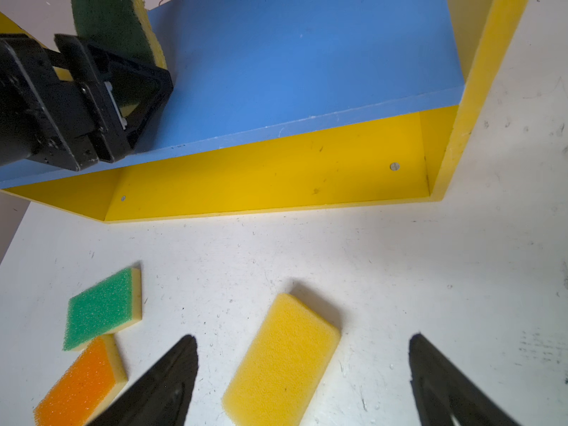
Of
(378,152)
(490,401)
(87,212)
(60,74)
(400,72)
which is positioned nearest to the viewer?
(490,401)

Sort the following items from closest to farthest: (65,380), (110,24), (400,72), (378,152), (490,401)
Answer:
(490,401) → (400,72) → (110,24) → (378,152) → (65,380)

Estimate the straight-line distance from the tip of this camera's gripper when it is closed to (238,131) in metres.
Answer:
0.131

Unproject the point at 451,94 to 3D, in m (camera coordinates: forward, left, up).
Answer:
(0.117, -0.087, 0.058)

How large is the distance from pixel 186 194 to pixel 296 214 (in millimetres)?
178

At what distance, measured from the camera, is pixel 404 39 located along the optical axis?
135mm

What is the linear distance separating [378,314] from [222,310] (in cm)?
17.9

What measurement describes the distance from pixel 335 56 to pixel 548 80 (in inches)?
9.78

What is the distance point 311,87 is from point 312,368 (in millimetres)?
213

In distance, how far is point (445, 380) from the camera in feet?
0.221

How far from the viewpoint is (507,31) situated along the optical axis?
0.286 ft

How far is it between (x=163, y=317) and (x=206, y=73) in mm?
280

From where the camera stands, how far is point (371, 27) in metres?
0.149

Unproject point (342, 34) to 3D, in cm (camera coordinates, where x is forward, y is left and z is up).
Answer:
(15.7, -4.0, 11.3)

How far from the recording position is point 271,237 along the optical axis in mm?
298

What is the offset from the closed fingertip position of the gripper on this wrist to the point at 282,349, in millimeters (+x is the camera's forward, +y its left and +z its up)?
(135, 7, -71)

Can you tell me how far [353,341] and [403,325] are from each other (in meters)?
0.049

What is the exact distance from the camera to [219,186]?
344 mm

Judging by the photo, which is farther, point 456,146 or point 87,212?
point 87,212

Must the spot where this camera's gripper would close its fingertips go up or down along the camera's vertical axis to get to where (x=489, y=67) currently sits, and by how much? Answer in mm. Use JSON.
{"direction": "up", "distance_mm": 111}

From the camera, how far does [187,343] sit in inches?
3.60

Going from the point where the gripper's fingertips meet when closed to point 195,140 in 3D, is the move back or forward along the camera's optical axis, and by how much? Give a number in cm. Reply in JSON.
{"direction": "forward", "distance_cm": 8.9}

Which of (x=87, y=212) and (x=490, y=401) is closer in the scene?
(x=490, y=401)

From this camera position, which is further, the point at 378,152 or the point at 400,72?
the point at 378,152

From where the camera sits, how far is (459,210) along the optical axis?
219 millimetres

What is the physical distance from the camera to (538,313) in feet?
0.572

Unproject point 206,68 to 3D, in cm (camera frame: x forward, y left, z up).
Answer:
(21.0, 6.6, 11.6)
